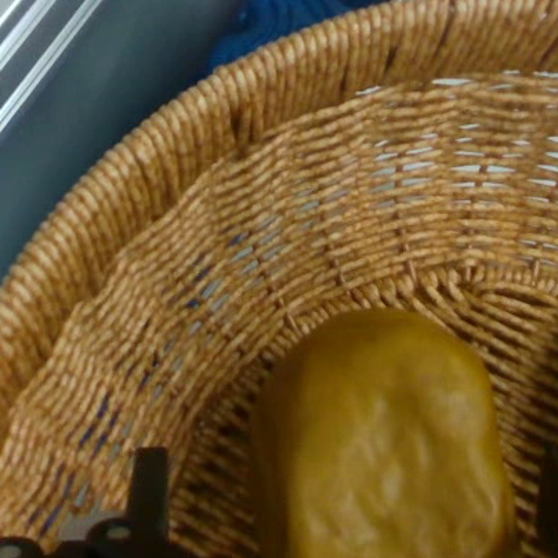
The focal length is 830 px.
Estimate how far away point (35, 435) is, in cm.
19.2
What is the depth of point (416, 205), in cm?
23.3
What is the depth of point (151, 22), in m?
0.487
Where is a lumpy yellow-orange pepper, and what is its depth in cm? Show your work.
Pixel: (383, 468)
Edge pixels: (252, 461), (503, 454)
Apparent size = √((503 - 252)² + (461 - 454)²) = 251 px
True size ≈ 5.5 cm
Depth = focal length × true size / apparent size = 830 × 5.5 / 251 = 18.2 cm
